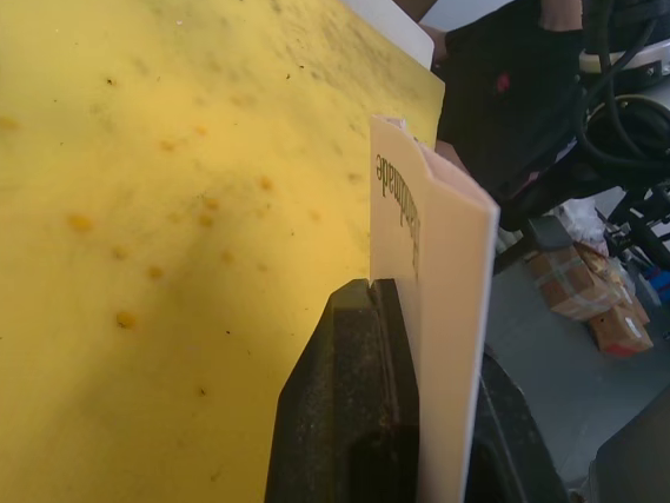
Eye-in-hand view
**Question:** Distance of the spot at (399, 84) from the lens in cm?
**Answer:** Roughly 35 cm

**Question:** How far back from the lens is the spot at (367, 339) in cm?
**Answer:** Roughly 7 cm

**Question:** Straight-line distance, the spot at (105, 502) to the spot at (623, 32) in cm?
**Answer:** Roughly 36 cm

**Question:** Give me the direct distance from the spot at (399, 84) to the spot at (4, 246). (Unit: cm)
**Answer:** Roughly 30 cm

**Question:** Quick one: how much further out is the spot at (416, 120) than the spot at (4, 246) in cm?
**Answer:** Roughly 22 cm

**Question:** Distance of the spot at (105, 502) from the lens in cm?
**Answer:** Roughly 9 cm

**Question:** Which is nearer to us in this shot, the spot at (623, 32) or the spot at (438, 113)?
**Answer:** The spot at (623, 32)

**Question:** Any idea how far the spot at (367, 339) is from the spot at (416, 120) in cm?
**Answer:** Roughly 29 cm

